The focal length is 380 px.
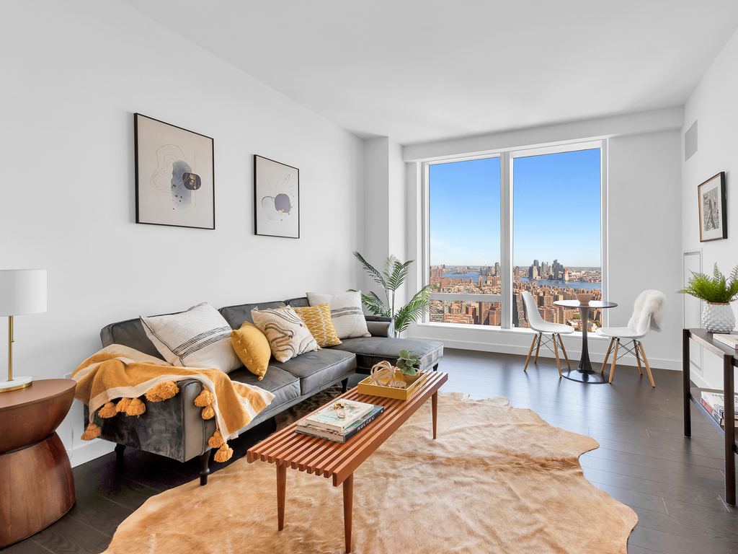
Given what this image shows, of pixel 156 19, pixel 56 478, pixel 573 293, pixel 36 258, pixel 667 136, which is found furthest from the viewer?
pixel 573 293

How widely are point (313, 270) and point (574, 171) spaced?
3.45m

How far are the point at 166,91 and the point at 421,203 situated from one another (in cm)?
340

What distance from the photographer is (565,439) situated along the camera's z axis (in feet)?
7.75

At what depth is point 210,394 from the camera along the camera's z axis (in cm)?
215

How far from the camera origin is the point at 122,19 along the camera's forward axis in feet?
9.28

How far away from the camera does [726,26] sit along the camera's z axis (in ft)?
7.45

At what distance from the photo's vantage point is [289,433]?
187cm

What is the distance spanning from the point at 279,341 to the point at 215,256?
980 millimetres

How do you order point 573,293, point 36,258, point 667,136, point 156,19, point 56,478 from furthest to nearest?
point 573,293, point 667,136, point 156,19, point 36,258, point 56,478

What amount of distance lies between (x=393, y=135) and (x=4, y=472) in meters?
4.52

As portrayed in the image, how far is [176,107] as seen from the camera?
3149 millimetres

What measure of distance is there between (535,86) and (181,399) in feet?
12.2

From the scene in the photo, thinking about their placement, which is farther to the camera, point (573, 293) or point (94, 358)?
point (573, 293)

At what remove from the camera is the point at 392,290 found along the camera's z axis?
514 centimetres

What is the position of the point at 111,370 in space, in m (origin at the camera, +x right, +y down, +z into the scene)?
(-1.30, 0.49, 2.33)

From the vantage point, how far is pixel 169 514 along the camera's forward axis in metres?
2.01

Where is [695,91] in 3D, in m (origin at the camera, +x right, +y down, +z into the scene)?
(3.15, -1.78, 3.12)

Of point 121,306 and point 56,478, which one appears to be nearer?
point 56,478

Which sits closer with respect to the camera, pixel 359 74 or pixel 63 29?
pixel 63 29

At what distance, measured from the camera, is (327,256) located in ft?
15.5

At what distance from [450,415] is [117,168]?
2.84 metres

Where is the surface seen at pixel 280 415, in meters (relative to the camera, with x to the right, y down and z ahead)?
(-0.63, 1.09, 3.25)
